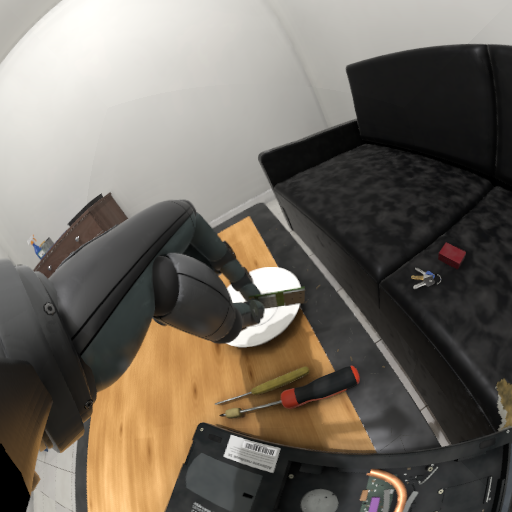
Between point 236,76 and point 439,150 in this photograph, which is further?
point 236,76

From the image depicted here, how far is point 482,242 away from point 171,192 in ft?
6.143

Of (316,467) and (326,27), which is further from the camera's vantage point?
(326,27)

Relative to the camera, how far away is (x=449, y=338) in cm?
25.7

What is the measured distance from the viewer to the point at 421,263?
39.3 cm

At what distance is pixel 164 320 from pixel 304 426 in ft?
0.665

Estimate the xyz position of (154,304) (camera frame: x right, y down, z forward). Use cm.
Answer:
(-3.9, 1.8, 7.6)

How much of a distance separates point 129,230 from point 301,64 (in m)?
2.020

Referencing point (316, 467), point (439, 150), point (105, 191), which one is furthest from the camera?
point (105, 191)

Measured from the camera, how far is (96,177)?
54.85 inches

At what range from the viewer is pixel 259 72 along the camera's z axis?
50.58 inches

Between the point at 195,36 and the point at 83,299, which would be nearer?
the point at 83,299

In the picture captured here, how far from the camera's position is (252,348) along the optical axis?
29.1cm

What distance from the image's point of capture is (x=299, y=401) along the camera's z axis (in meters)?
0.191

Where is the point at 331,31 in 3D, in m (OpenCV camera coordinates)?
(0.460, -1.369, 0.772)

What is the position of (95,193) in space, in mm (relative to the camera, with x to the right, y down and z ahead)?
(-1356, -528, 1455)

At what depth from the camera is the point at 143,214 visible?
0.096 metres

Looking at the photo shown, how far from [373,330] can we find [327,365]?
0.598 metres

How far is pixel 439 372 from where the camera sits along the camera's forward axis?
11.10 inches

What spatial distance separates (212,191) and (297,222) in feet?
3.151

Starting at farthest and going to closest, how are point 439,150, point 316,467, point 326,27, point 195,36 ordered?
point 195,36 → point 326,27 → point 439,150 → point 316,467

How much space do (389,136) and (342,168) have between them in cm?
30.5

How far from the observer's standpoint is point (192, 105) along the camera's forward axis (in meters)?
1.328
